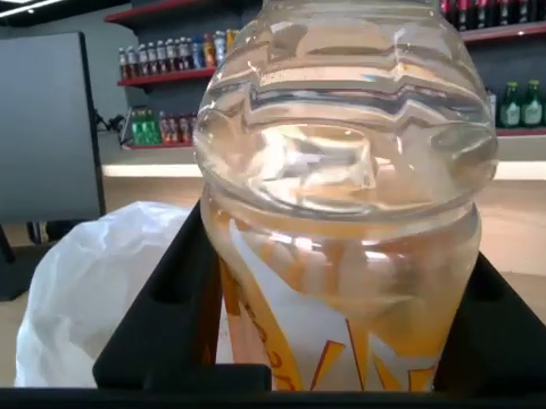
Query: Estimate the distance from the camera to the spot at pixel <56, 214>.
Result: 60.7 centimeters
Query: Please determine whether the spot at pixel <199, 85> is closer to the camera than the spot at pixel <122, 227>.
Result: no
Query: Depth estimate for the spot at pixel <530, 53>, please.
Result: 154.7 centimeters
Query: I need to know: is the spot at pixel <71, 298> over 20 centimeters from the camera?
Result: yes
